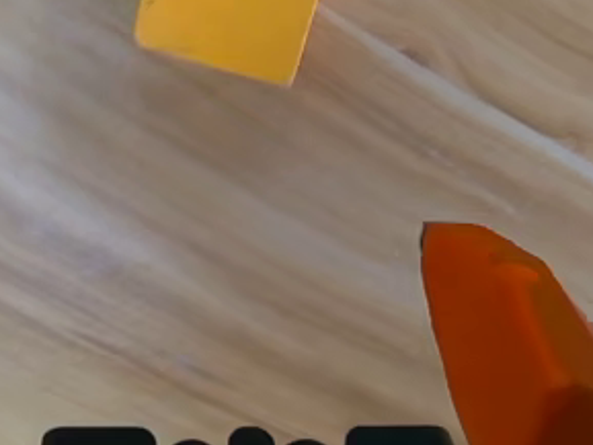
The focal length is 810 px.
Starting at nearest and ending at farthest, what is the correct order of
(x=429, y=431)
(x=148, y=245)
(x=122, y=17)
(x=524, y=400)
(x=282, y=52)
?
(x=429, y=431) → (x=524, y=400) → (x=282, y=52) → (x=122, y=17) → (x=148, y=245)

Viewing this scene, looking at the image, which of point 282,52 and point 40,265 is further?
point 40,265

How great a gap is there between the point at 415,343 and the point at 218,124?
94 mm

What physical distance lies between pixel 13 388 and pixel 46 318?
0.027 m

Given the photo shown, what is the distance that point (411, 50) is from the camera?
234 millimetres

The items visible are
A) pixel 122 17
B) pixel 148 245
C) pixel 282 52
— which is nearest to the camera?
pixel 282 52

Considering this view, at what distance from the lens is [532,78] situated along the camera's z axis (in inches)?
9.56

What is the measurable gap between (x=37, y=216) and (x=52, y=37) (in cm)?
5.3

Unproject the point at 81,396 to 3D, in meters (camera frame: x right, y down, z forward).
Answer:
(-0.068, 0.056, 0.250)

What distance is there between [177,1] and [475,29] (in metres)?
0.094

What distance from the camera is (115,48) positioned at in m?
0.220

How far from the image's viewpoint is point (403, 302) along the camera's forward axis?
0.258 metres

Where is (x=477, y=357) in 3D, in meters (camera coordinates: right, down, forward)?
(0.028, 0.021, 0.132)

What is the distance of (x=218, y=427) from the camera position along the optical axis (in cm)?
26.0

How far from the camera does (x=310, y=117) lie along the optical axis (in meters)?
0.235

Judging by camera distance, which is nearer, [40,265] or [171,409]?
[40,265]

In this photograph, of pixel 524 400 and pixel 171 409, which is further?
pixel 171 409

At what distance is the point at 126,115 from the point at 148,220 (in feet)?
0.105

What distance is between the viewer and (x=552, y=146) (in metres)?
0.250

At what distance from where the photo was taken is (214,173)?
0.772ft

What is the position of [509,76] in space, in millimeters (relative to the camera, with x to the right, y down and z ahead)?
(60, -42, 242)

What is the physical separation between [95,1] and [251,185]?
0.069 m

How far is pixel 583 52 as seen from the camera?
24.3 cm
